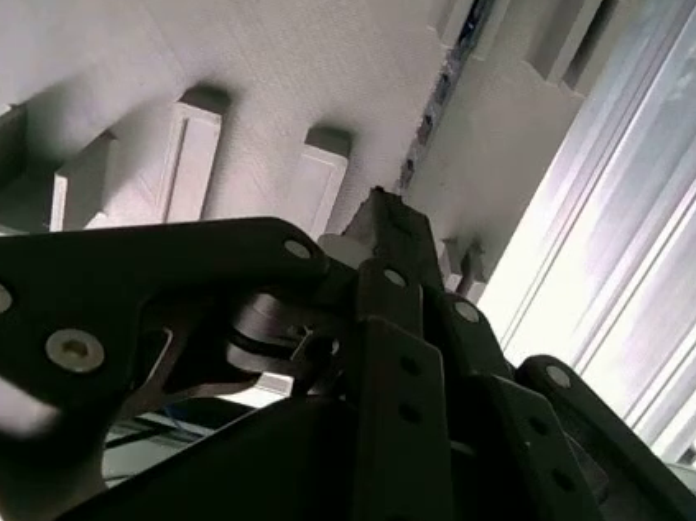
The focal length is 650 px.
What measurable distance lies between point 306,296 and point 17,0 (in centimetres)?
18.2

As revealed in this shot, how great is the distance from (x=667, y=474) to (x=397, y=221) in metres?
0.08

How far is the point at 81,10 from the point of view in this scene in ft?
0.74

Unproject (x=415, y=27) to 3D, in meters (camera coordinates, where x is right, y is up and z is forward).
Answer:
(0.023, 0.079, 0.223)

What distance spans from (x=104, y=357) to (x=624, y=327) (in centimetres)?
25.9

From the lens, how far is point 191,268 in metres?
0.10

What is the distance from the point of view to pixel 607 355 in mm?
295

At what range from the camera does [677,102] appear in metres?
0.24

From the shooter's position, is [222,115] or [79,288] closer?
[79,288]

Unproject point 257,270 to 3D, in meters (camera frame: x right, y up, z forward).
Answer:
(-0.015, -0.002, 0.106)

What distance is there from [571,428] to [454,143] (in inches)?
5.82

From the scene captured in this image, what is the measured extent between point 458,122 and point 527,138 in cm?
2.7

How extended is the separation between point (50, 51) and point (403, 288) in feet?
0.58

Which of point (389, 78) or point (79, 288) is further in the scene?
point (389, 78)

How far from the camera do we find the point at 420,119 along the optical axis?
233mm

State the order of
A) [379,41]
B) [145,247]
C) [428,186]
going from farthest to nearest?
1. [428,186]
2. [379,41]
3. [145,247]

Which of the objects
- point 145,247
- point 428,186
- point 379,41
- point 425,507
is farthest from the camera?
point 428,186

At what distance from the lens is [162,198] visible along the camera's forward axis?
0.810 feet

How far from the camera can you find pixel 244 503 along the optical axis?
71 millimetres

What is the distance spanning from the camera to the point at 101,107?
24.3 cm

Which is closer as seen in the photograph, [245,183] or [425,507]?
[425,507]

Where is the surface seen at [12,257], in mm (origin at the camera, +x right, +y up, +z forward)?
(-43, 0, 83)

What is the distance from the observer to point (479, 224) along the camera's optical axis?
0.26 m
